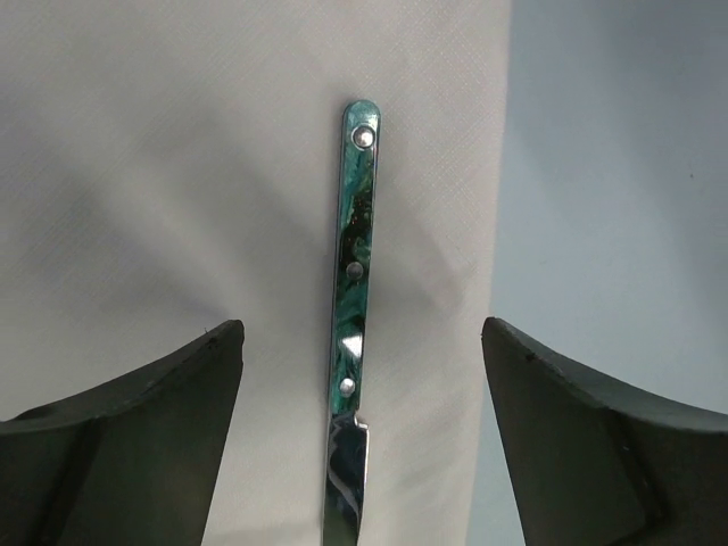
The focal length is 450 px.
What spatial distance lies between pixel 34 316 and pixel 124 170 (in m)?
0.054

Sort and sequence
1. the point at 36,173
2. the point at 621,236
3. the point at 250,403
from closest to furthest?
the point at 36,173 → the point at 250,403 → the point at 621,236

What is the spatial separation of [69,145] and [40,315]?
5.3 centimetres

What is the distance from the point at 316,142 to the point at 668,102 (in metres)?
0.149

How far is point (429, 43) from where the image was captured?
5.78 inches

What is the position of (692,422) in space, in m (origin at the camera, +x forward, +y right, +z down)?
(0.065, 0.048, 0.021)

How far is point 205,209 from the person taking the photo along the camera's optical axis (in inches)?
5.55

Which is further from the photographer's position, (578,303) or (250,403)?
(578,303)

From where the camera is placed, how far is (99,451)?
6.9 cm

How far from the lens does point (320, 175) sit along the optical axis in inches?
5.84

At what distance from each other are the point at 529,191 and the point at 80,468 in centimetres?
16.3

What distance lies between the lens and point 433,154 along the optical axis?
155 mm

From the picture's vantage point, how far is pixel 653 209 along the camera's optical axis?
19.6 cm

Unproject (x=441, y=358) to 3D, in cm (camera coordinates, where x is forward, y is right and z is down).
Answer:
(18.2, 3.0, 3.4)

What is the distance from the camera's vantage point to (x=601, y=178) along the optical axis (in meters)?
0.183

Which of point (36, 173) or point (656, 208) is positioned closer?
point (36, 173)

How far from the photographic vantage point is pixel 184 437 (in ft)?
0.330
